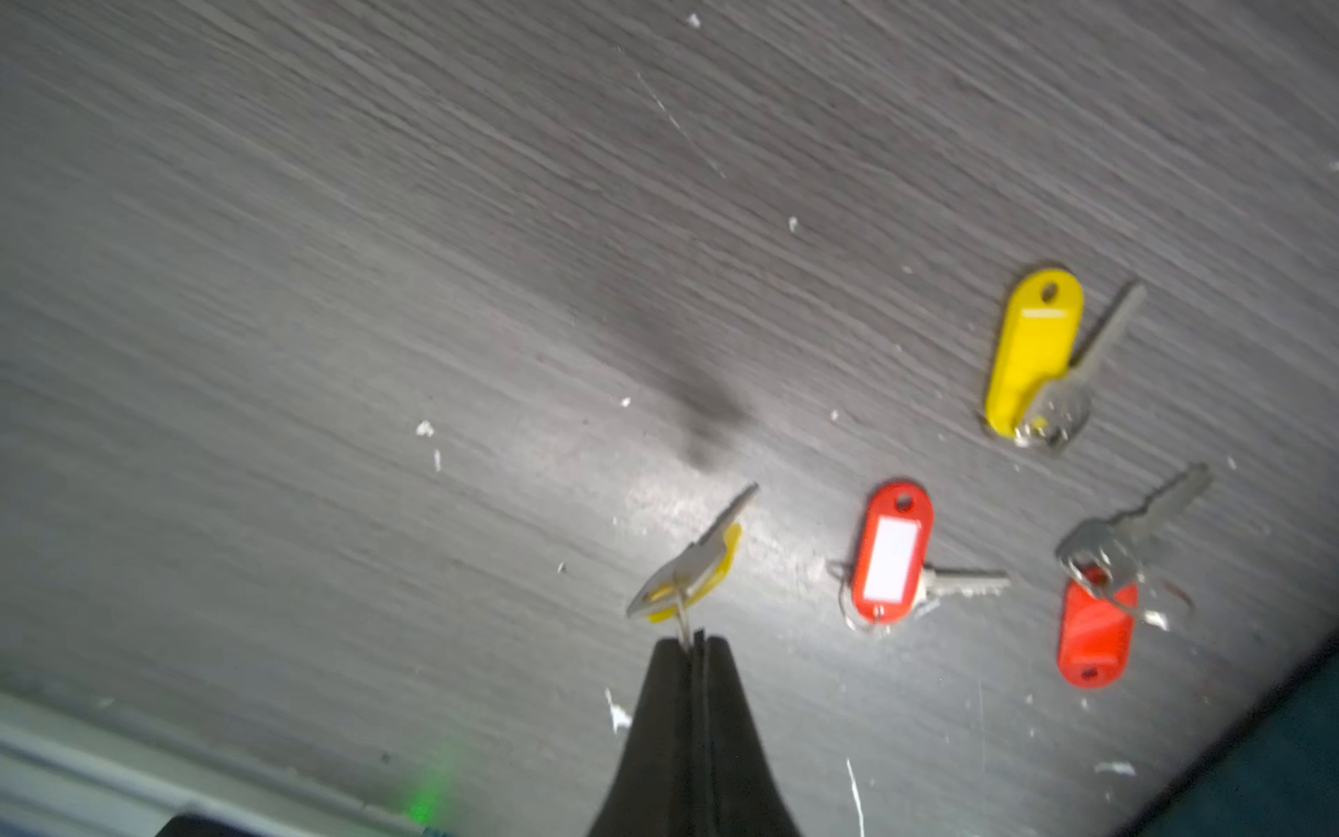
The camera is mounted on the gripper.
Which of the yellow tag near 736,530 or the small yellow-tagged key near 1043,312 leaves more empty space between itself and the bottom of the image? the small yellow-tagged key
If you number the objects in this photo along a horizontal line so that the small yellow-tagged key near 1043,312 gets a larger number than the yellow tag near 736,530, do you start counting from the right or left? left
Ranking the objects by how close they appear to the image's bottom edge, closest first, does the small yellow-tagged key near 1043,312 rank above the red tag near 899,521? no
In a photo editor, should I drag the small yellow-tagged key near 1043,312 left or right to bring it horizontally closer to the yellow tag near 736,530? left
